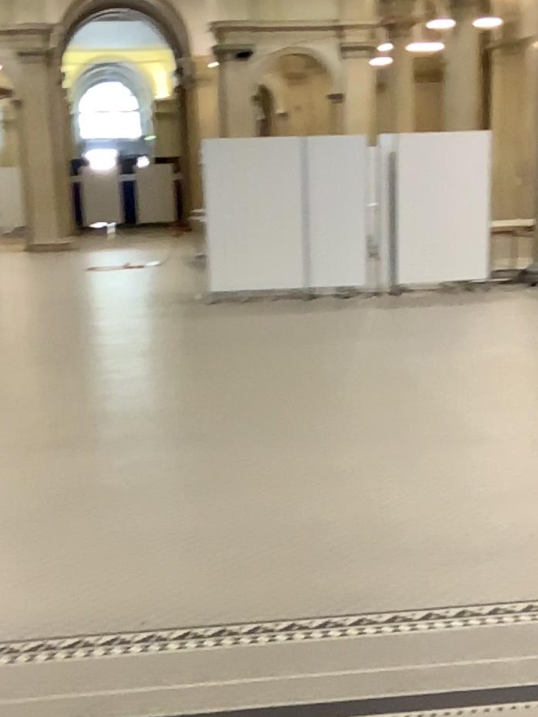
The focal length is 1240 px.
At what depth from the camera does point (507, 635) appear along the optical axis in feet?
13.5

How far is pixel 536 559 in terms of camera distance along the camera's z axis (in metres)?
4.70

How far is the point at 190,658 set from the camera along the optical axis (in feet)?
13.0

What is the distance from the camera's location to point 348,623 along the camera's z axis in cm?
423
